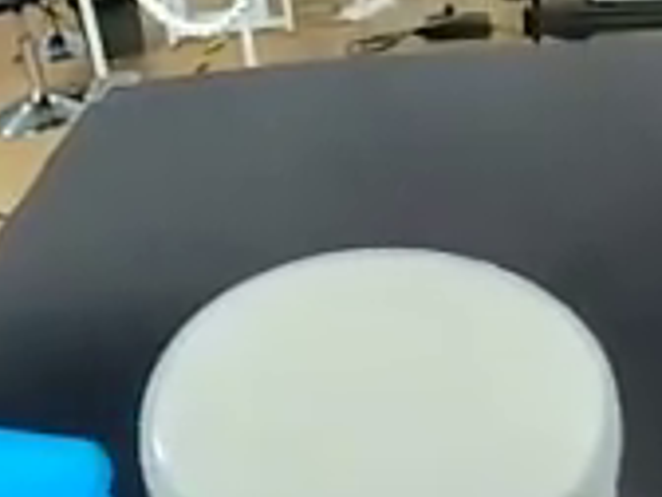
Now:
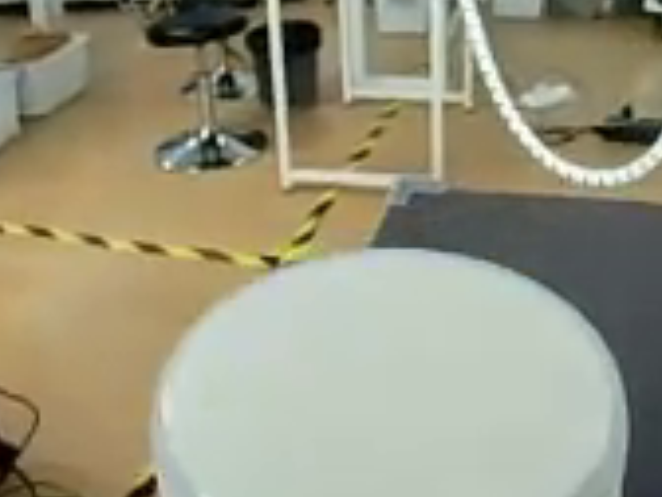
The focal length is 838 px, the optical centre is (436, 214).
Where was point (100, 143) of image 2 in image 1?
out of view
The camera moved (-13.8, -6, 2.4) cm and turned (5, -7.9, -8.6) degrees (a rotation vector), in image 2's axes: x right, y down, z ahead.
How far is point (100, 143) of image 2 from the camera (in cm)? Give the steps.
Same point in image 1: out of view, so can't triangulate
Depth by eye ≈ 259.8 cm
